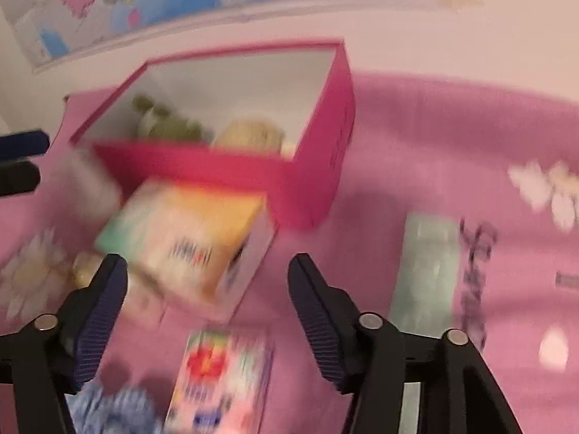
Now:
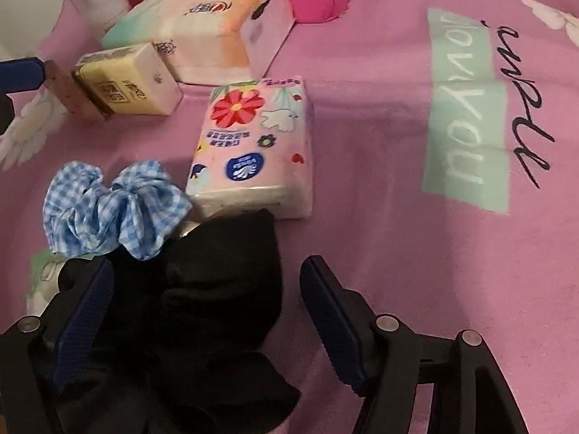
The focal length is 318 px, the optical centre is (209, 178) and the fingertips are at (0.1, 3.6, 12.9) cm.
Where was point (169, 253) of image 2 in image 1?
out of view
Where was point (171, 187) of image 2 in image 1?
[154, 421]
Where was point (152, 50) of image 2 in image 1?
[140, 281]
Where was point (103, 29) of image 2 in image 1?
[96, 225]
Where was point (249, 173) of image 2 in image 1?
[210, 429]
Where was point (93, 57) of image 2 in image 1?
[88, 262]
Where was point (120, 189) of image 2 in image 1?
[118, 421]
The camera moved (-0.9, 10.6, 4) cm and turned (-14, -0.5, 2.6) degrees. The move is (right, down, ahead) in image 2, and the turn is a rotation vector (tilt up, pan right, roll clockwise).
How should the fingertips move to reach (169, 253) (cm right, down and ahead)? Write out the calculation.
Match in image 1: out of view, so can't triangulate
Depth: about 12.1 cm
Right of the camera: about -1.6 cm
Down from the camera: about 3.0 cm
From the fingertips = (right, down, depth) - fingertips = (-1.6, 3.0, 12.1) - (0.1, 3.6, 12.9) = (-1.7, -0.6, -0.8) cm
Would the fingertips close on that exact spot? yes
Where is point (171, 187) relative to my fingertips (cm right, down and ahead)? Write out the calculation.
Match in image 1: (154, 421)
Lens distortion: too large to triangulate
Depth: about 13.8 cm
Right of the camera = (x - centre x) * depth / focal length = (171 - 209) * 13.8 / 318 = -1.6 cm
Down from the camera = (y - centre y) * depth / focal length = (187 - 178) * 13.8 / 318 = 0.4 cm
From the fingertips = (right, down, depth) - fingertips = (-1.6, 0.4, 13.8) - (0.1, 3.6, 12.9) = (-1.7, -3.2, 0.9) cm
Would the fingertips close on that exact spot? no
